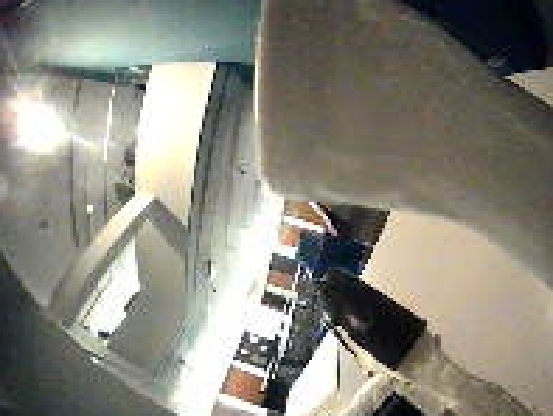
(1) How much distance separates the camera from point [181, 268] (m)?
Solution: 3.66 m
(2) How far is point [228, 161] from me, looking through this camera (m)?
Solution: 4.50 m
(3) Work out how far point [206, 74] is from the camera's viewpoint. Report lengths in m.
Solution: 3.35 m
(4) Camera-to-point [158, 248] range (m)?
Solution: 3.70 m
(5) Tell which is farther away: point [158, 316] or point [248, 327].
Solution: point [248, 327]
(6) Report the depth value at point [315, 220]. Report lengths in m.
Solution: 5.77 m
